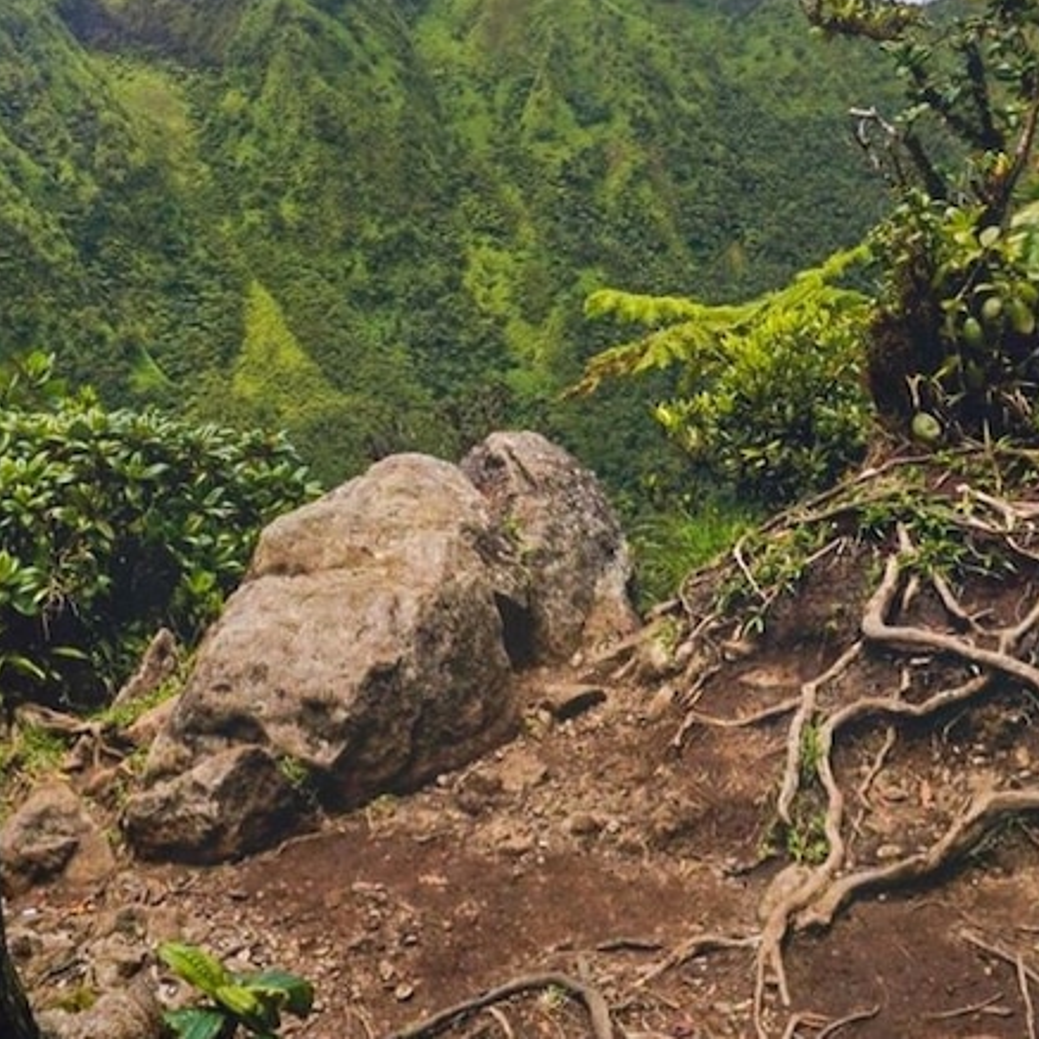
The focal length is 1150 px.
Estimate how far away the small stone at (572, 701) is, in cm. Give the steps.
Edge pixels: (539, 709), (605, 690)
True span ≈ 38.5 cm
Apparent span = √((605 - 539)² + (709 - 690)²) = 69 px
Depth = focal length · true span / apparent span = 1150 · 38.5 / 69 = 641.7 cm
